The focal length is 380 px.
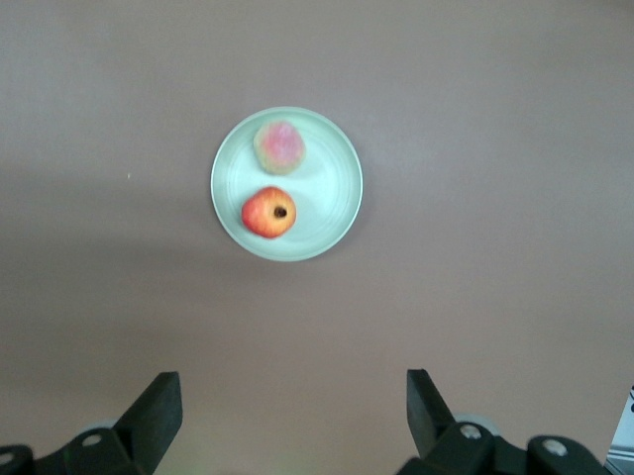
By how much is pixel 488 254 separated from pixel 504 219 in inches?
2.46

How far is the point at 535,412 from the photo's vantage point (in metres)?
0.68

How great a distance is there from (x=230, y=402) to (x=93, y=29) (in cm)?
60.9

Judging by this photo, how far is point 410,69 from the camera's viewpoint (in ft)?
1.86

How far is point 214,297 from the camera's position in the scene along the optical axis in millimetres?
614

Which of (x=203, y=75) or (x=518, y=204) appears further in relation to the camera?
(x=518, y=204)

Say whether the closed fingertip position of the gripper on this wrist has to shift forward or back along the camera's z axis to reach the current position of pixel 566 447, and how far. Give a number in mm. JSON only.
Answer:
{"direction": "back", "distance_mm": 71}

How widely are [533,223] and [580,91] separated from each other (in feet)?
0.69

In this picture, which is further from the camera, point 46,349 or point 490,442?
point 46,349

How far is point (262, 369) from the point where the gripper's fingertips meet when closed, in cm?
50.8

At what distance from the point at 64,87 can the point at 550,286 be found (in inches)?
32.18

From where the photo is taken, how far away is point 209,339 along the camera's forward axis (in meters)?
0.62

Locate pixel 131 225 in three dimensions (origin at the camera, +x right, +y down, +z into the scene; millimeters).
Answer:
(-290, -22, 588)

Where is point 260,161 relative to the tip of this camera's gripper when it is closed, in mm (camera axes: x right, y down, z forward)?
(-79, -176, 414)

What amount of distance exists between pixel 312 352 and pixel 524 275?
1.228ft

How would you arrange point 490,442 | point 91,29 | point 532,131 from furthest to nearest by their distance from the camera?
point 532,131
point 91,29
point 490,442

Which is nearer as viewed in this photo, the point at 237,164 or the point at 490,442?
the point at 490,442

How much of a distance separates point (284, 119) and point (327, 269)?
0.24 meters

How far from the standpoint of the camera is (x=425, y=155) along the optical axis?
1.939ft

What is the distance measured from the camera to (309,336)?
0.63 metres

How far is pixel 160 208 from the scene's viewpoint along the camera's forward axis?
58.6 centimetres

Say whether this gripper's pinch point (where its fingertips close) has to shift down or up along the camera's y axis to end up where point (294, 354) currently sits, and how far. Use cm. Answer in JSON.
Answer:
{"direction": "down", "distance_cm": 13.3}

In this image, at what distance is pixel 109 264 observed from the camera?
0.60m

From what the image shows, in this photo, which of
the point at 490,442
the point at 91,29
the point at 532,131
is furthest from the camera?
the point at 532,131

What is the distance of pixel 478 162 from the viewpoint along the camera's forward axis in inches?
23.49

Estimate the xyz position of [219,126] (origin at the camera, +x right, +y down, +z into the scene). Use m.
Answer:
(-0.149, -0.169, 0.571)

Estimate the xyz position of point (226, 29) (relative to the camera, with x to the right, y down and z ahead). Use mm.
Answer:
(-134, -302, 547)
